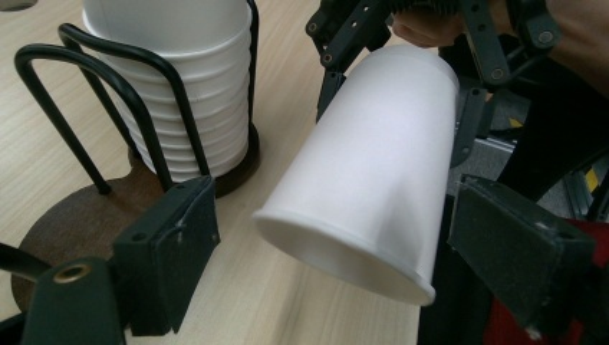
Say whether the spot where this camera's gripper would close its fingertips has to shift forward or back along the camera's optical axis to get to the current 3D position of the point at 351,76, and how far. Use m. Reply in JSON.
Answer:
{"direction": "forward", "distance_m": 0.037}

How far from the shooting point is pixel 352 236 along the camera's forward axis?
90 millimetres

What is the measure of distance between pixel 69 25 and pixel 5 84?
21.5cm

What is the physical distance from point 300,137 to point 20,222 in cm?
22.6

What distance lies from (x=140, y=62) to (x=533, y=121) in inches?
16.21

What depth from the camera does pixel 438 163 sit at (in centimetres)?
12.0

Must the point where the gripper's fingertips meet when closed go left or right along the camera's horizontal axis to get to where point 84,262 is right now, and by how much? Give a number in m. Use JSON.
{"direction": "left", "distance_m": 0.054}

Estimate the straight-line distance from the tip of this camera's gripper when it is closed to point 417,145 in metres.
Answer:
0.037

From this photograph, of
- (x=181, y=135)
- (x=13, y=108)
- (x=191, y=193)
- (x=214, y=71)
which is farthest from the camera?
(x=13, y=108)

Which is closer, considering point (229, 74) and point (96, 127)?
point (229, 74)

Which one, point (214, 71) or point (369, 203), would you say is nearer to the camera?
point (369, 203)

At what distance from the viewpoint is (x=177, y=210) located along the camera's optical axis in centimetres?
7.4

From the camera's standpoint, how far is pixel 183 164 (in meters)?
0.224

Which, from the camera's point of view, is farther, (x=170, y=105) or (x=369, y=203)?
(x=170, y=105)

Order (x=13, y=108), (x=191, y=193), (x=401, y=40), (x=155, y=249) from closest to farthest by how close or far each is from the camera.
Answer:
(x=155, y=249), (x=191, y=193), (x=13, y=108), (x=401, y=40)

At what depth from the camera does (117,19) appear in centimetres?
14.3

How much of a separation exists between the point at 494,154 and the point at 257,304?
1.301 m

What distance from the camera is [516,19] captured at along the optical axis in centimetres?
14.2

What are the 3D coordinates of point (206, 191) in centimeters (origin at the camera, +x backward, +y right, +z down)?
(-8.8, -2.8, 0.5)

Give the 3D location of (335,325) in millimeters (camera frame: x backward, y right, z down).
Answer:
(-210, 21, 103)

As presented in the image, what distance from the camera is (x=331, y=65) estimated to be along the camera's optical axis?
17.7 cm

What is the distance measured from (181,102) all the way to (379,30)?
12.0cm

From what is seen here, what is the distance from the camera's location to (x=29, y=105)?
0.280 metres

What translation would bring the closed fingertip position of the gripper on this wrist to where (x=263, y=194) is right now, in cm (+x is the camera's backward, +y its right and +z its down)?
(-14.7, -4.4, 1.1)

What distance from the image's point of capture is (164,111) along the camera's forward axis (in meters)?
0.183

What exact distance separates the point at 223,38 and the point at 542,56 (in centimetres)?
15.3

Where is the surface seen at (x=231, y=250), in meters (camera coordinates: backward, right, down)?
(-0.229, -0.053, 0.057)
